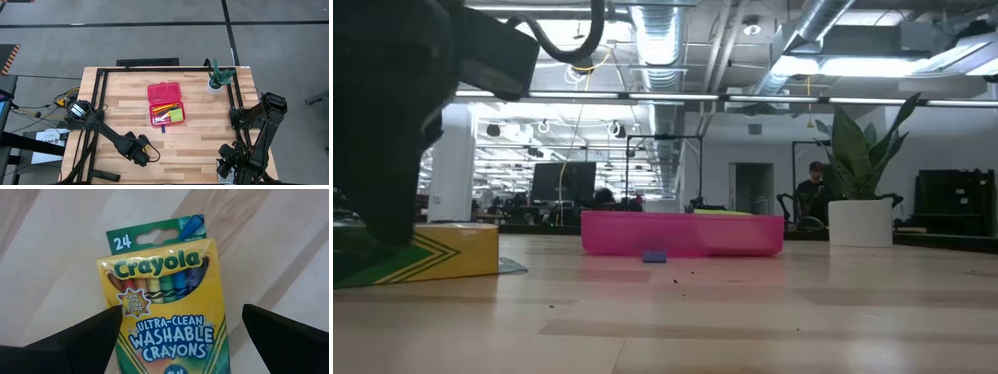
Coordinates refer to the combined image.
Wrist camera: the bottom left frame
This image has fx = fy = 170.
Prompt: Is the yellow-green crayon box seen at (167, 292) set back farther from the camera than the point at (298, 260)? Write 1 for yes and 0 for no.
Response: 0

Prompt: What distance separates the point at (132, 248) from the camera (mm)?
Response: About 119mm

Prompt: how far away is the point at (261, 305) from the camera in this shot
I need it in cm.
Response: About 12.5cm

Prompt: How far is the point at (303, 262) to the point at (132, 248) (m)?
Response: About 0.125m

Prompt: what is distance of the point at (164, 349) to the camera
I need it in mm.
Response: About 101mm

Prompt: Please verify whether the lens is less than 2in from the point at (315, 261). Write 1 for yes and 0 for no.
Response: 0

